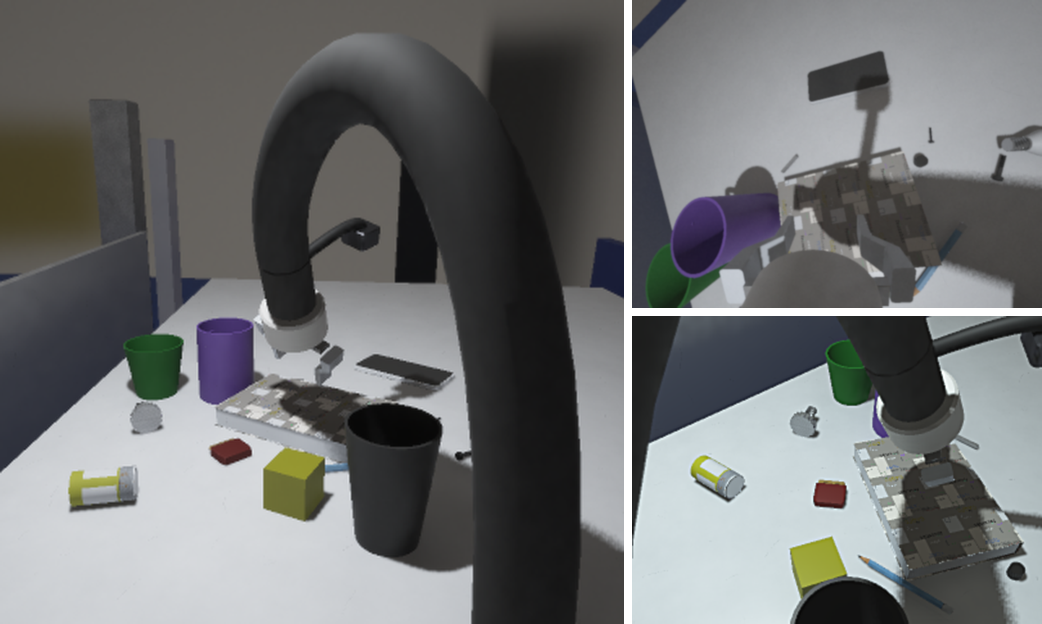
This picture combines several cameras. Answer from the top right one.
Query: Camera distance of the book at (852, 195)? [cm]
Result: Roughly 20.2 cm from the viewpoint.
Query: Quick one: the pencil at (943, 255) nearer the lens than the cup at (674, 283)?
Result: yes
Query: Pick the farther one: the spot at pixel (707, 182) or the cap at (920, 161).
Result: The spot at pixel (707, 182), I'd say.
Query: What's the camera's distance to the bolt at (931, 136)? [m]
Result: 0.211 m or so.
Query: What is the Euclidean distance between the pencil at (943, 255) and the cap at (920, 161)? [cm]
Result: roughly 11.6 cm
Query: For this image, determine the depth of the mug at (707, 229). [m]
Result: 0.201 m from the camera.
